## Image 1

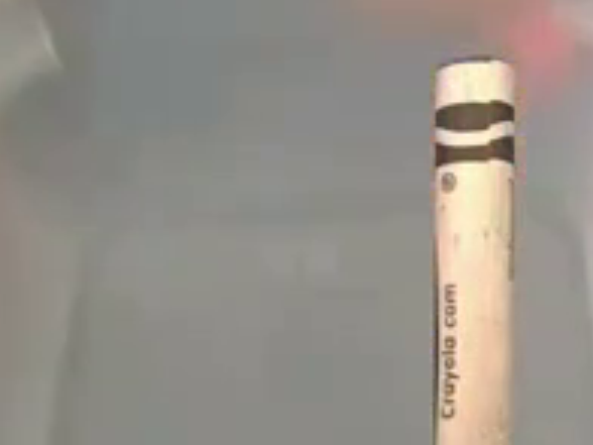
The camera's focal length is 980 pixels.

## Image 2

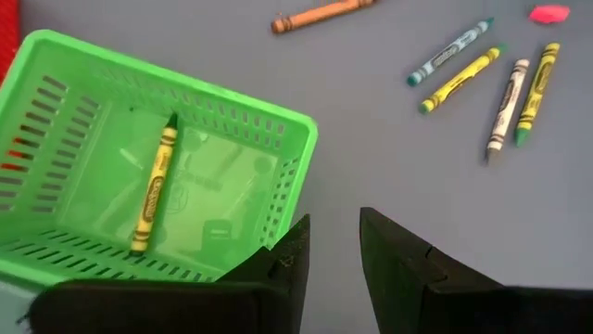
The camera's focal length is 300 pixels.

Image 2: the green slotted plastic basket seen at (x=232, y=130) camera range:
19.3 cm
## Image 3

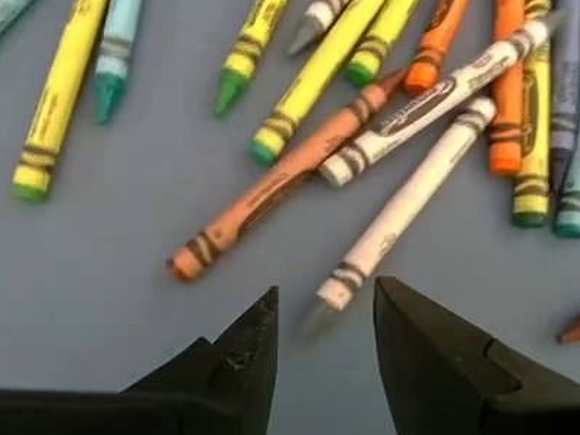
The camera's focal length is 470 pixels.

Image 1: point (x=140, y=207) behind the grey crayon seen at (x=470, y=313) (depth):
12.5 cm
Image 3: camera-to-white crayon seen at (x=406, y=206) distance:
13.7 cm
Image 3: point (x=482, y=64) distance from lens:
14.3 cm
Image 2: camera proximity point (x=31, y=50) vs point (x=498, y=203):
point (x=31, y=50)
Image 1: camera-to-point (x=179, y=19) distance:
18.9 cm
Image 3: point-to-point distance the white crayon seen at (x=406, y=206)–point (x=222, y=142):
5.6 cm
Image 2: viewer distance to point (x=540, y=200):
22.7 cm
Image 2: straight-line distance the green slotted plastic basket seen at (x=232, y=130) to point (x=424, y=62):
15.5 cm
